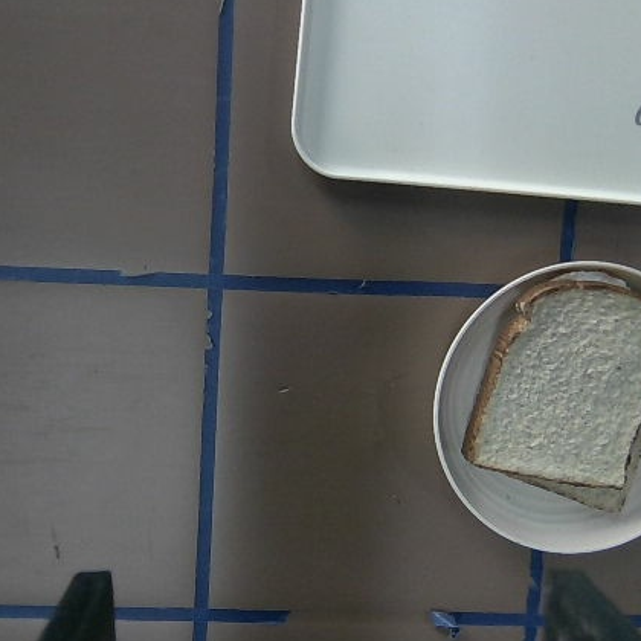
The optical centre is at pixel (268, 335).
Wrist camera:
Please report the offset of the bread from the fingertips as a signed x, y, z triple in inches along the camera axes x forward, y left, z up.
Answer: (11.8, -7.2, 0.6)
